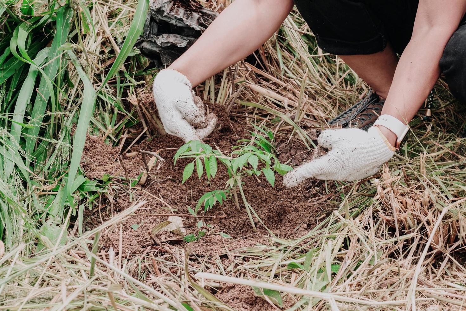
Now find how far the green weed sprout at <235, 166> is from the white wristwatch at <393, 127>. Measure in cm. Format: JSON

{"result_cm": 28.1}

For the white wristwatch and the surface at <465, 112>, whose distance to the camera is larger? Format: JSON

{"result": "surface at <465, 112>"}

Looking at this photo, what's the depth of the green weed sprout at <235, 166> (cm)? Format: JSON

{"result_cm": 91.2}

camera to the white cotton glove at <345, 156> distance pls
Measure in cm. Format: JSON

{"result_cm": 98.4}

